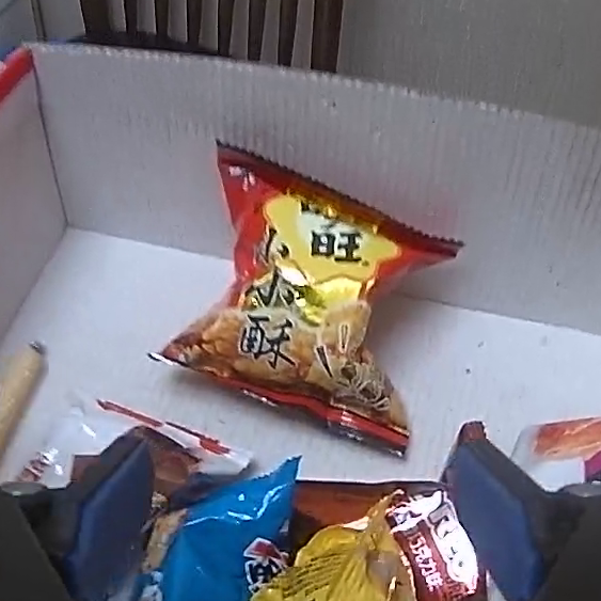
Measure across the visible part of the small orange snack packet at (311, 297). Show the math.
True span ≈ 8.4 cm
Edge pixels: (269, 401), (352, 199)
Span in the image = √((352 − 269)² + (401 − 199)²) = 218 px
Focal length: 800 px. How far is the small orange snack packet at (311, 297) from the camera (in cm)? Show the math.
Distance = focal length × true span ÷ span in the image = 800 × 8.4 ÷ 218 = 30.8 cm
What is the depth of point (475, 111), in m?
0.282
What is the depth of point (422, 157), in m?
0.301
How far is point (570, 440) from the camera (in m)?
0.215
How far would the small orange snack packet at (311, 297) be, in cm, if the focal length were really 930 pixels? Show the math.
Distance = focal length × true span ÷ span in the image = 930 × 8.4 ÷ 218 = 35.8 cm
